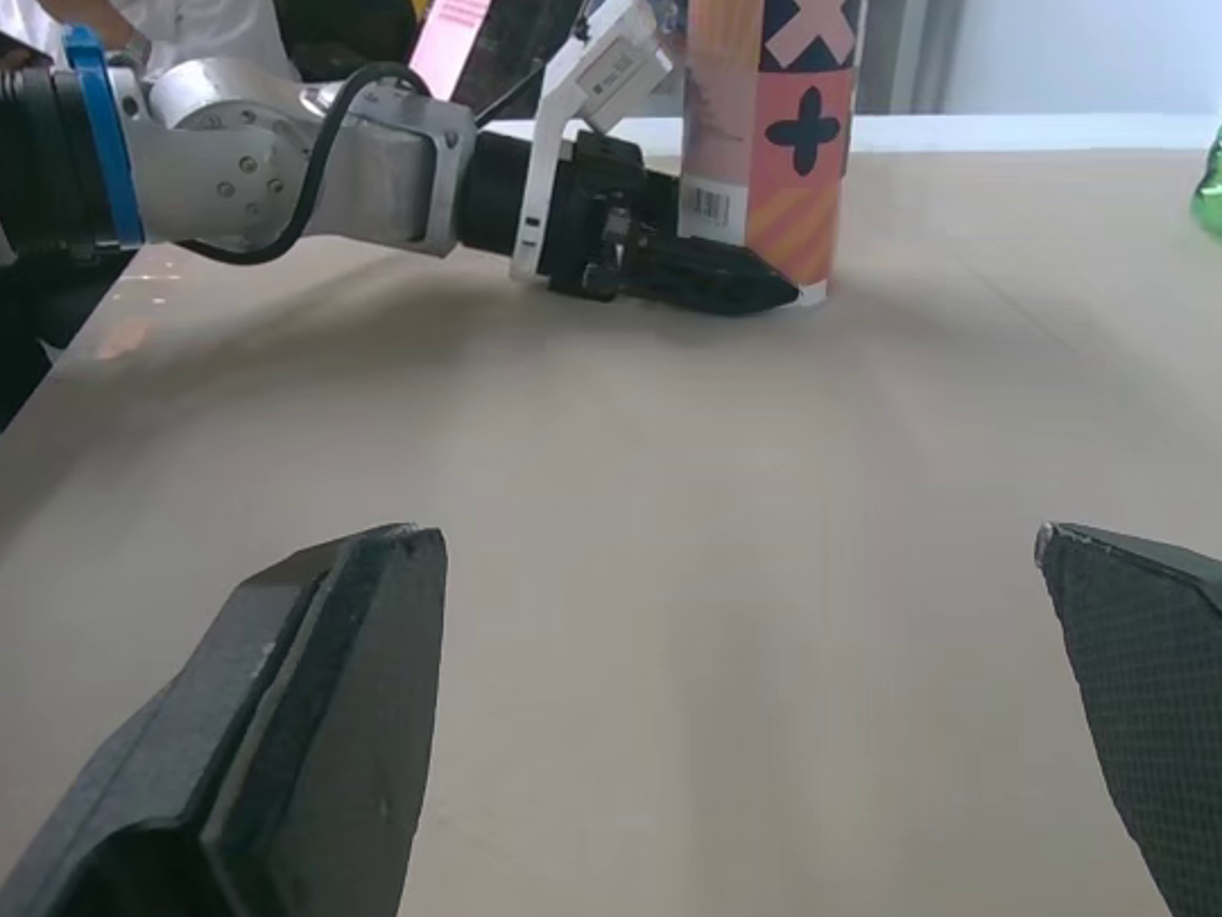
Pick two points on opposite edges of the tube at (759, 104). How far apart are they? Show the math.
Physical span ≈ 6.6 cm
Endpoints: (684, 100), (851, 111)
Span in the image = √((851 - 684)² + (111 - 100)²) = 167 px
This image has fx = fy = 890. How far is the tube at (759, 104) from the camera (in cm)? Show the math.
Distance from the camera = focal length · physical span / span in the image = 890 · 6.6 / 167 = 35.2 cm
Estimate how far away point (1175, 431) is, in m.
0.306
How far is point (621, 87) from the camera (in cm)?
33.7
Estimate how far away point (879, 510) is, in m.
0.262
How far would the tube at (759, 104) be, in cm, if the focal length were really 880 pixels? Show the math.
Distance from the camera = focal length · physical span / span in the image = 880 · 6.6 / 167 = 34.8 cm
